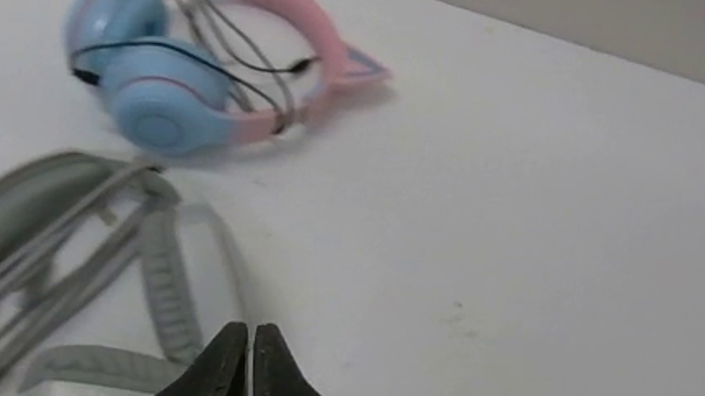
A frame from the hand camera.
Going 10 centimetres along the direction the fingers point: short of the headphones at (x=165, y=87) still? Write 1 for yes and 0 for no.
1
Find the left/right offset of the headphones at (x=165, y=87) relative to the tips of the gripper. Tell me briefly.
Around 6.9 centimetres left.
